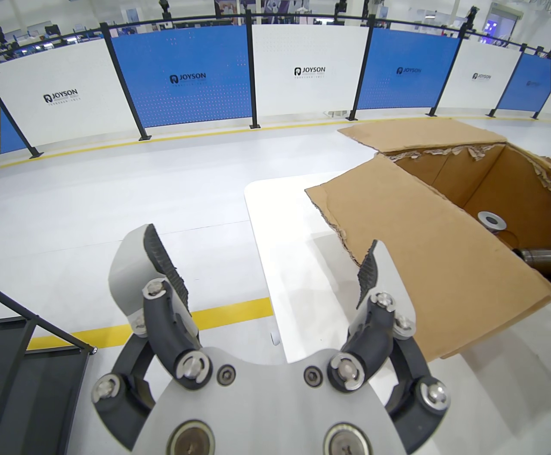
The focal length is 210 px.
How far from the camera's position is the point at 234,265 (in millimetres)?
1188

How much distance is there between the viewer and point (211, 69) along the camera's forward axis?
7.337 ft

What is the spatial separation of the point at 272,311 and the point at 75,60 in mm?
3055

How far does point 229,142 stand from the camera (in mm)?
2416

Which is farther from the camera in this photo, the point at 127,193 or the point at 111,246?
the point at 127,193

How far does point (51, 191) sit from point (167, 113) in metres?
1.476

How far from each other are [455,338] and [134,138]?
10.546 feet

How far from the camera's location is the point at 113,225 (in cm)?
142.5

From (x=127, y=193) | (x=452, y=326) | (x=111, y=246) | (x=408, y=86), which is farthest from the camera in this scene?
(x=408, y=86)

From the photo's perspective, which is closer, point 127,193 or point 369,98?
point 127,193

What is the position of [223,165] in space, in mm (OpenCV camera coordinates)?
(-427, -659, 2018)

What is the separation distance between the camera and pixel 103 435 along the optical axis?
2.161 feet

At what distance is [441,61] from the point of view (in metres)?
2.567

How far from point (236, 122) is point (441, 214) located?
9.724ft

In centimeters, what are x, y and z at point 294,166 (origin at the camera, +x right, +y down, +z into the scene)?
(26.2, -63.2, 199.0)

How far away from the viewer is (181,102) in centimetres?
238.8

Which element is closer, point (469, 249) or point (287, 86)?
point (469, 249)

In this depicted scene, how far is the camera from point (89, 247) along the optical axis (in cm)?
128.3

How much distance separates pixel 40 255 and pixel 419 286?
1.918 meters

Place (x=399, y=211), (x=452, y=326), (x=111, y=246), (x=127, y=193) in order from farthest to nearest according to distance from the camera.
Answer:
1. (x=127, y=193)
2. (x=111, y=246)
3. (x=399, y=211)
4. (x=452, y=326)

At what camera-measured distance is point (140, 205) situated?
5.187 feet

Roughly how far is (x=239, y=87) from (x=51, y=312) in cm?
270.4

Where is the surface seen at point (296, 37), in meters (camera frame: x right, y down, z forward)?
(0.329, -2.167, 2.175)
